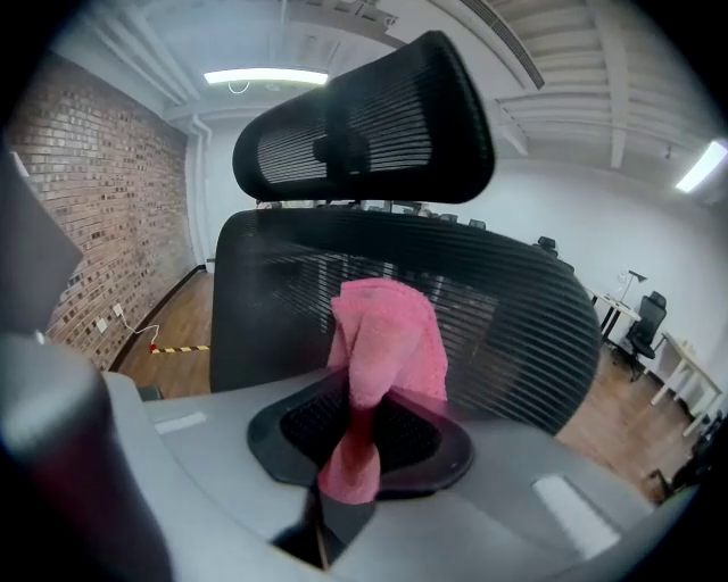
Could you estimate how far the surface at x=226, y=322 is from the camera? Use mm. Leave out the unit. 240
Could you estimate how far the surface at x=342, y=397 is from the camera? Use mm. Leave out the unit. 83
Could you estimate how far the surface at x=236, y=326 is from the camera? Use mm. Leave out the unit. 229
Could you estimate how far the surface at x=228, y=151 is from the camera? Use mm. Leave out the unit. 1699
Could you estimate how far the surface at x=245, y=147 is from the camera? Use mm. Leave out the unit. 177
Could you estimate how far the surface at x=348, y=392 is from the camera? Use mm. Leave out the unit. 87
